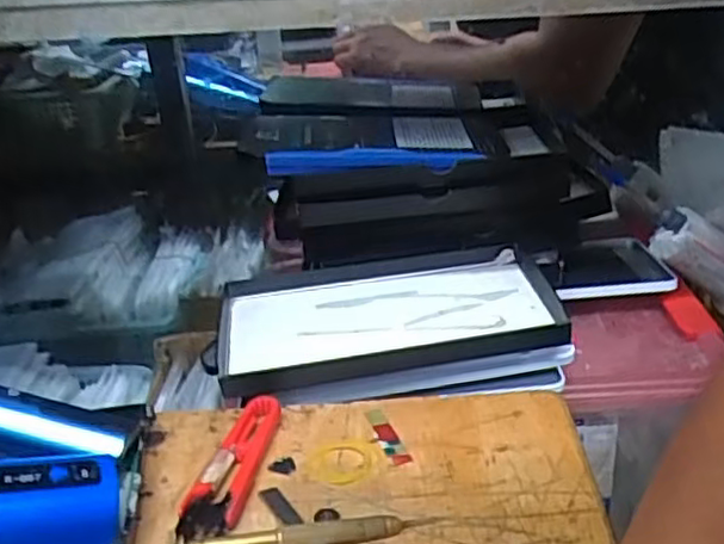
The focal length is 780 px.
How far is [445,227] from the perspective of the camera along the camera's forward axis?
508 mm

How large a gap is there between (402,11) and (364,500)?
0.21m

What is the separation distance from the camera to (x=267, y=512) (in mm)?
340

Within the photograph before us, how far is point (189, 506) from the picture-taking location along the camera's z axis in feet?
1.11

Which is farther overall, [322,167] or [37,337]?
[37,337]

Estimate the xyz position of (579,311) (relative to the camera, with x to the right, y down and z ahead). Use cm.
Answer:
(14.9, 2.8, 53.3)

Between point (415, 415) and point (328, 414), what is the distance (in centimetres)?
4.4

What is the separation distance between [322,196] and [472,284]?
109mm

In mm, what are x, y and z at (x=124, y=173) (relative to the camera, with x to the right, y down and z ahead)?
(-248, -103, 828)

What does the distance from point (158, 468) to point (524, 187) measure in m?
0.28

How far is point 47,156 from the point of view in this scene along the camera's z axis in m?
0.79

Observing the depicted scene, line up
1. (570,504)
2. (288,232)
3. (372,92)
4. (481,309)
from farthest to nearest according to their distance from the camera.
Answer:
(372,92)
(288,232)
(481,309)
(570,504)

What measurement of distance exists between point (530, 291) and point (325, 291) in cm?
12.6

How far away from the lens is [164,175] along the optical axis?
83.7 cm

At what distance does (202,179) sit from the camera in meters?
0.84

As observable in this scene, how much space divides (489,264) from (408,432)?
6.15 inches

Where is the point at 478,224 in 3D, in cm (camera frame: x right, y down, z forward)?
(7.7, -3.1, 50.9)

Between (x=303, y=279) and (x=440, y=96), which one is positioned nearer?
(x=303, y=279)

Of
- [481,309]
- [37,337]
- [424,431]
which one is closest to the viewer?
[424,431]

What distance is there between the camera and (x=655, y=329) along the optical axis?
514 mm

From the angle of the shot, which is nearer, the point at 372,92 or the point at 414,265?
the point at 414,265

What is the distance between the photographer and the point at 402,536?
32.3 centimetres

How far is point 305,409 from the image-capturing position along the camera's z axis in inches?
15.91
